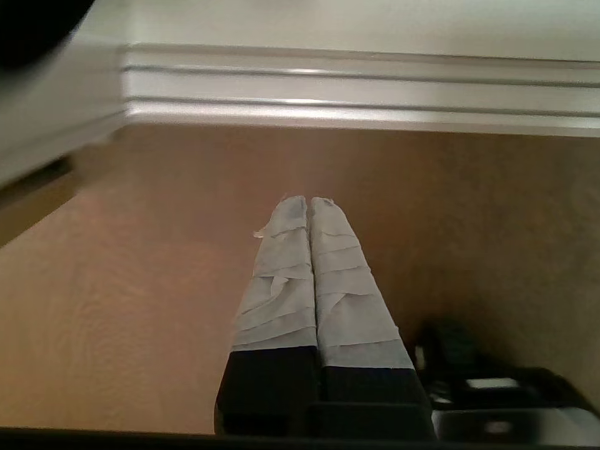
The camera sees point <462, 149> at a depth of 72 centimeters.
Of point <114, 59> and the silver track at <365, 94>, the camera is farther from the silver track at <365, 94>.
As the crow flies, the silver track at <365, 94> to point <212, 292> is 45 centimeters.
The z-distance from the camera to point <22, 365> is 79 centimeters.
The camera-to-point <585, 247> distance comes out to 81 centimeters.
